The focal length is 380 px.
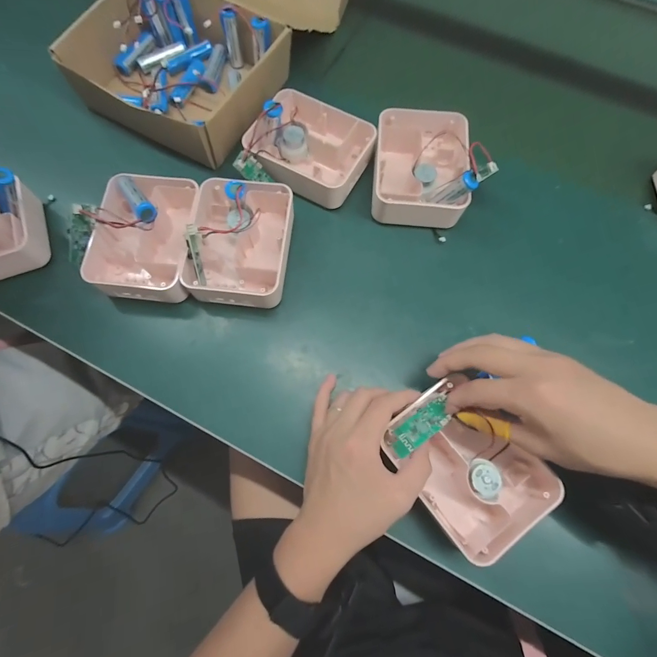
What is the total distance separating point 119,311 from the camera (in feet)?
1.311

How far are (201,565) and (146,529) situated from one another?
0.484ft

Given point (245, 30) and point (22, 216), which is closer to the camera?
point (22, 216)

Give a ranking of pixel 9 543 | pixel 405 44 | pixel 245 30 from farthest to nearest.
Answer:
pixel 9 543 > pixel 405 44 > pixel 245 30

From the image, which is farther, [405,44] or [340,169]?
[405,44]

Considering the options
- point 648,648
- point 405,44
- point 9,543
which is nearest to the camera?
point 648,648

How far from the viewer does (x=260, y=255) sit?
414mm

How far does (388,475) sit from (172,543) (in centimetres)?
74.3

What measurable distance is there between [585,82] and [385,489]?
0.595 metres

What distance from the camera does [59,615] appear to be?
84.4cm

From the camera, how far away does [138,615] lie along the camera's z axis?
29.99 inches

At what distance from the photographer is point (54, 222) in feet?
1.409

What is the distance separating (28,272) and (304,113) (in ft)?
1.177

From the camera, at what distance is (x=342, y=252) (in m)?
0.435

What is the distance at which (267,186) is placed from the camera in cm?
39.6

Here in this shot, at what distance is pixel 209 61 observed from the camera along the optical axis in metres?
0.483

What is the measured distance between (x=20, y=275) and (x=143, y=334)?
0.141m

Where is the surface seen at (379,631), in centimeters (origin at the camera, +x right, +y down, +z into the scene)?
(5.4, 33.0, 42.4)

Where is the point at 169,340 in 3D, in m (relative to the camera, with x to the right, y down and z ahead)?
(-0.176, 0.013, 0.412)

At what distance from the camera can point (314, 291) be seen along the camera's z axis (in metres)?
0.434

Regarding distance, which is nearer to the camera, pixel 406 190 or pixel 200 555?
pixel 406 190

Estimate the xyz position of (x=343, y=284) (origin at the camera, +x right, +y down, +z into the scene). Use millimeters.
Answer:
(16, -51, 440)

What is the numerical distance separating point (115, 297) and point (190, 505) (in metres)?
0.646
